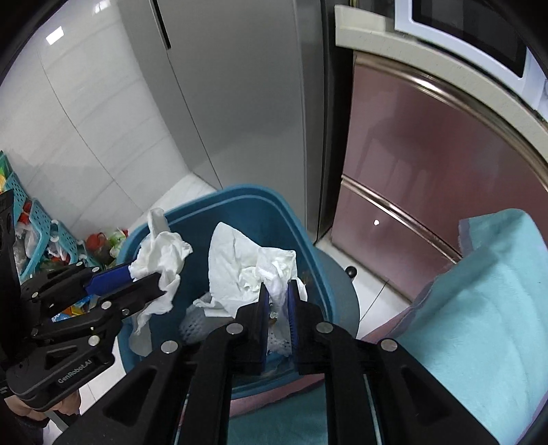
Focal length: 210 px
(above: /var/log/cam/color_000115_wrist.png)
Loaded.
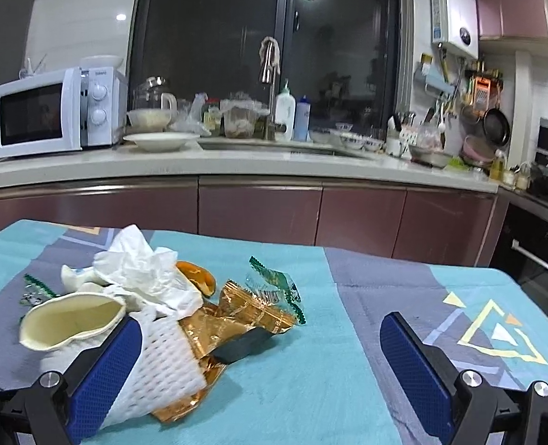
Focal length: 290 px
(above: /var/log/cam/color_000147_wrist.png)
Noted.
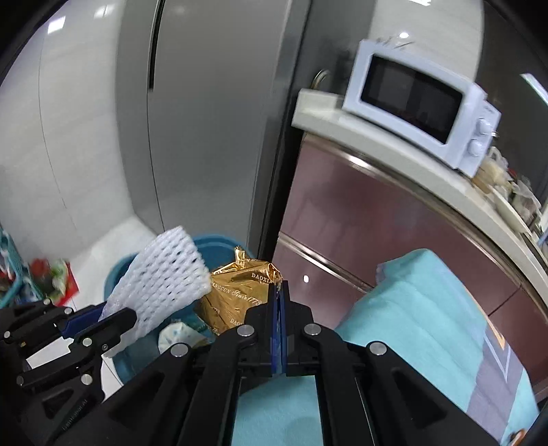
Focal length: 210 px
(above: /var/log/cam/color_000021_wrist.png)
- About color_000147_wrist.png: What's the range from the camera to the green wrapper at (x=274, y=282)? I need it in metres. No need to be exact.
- 0.29 m
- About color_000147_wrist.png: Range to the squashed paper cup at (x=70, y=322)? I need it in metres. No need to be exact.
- 0.17 m
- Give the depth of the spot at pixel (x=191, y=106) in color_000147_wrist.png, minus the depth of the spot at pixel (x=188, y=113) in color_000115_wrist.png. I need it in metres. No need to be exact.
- 0.50 m
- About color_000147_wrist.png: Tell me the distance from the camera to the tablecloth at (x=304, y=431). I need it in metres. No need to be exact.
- 0.17 m
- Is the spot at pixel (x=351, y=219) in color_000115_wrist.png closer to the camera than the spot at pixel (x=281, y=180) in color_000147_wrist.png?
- Yes
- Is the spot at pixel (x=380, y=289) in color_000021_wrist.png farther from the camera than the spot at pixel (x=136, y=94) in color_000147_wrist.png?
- No
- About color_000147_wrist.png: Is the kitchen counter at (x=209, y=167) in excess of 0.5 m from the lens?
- Yes
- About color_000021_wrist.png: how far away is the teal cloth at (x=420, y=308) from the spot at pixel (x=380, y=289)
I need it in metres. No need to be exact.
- 0.06 m
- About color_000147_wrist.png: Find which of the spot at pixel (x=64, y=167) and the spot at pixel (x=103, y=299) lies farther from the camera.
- The spot at pixel (x=64, y=167)
